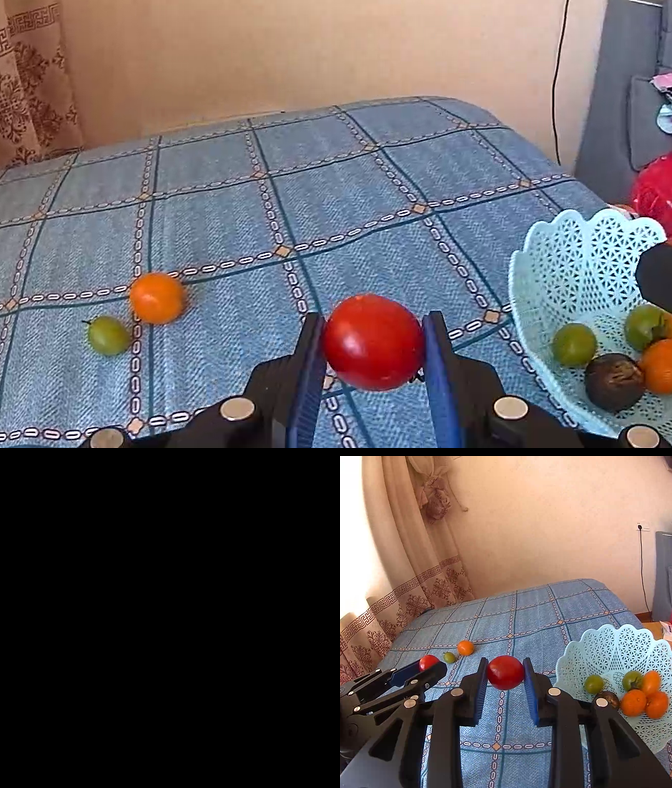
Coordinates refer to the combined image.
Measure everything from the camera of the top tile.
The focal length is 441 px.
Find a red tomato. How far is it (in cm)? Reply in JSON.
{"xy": [373, 342], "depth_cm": 10.6}
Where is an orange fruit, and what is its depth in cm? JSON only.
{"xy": [155, 297], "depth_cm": 27.8}
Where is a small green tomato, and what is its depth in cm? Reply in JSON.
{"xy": [107, 335], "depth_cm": 25.4}
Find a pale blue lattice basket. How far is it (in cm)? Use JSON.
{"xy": [575, 256], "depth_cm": 30.9}
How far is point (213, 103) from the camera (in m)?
1.12
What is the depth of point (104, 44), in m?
0.93
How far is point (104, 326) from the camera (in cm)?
25.7
